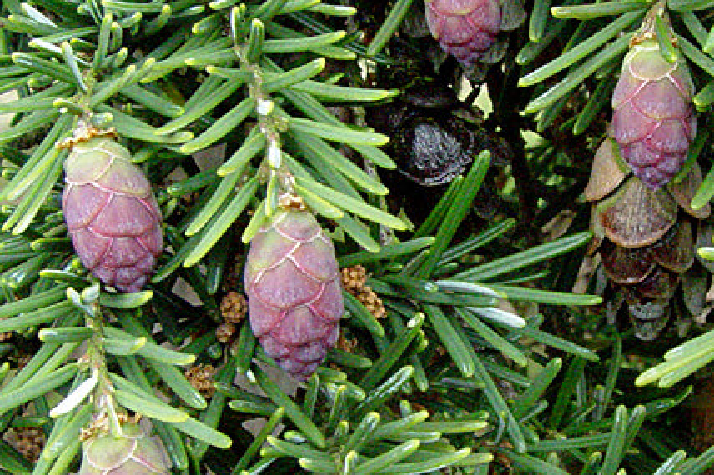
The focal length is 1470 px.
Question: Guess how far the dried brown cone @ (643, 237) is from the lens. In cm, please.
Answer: 19.2 centimeters

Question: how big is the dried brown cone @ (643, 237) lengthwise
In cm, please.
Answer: 2.6 centimeters

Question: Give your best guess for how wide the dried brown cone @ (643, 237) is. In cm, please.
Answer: 1.6 centimeters

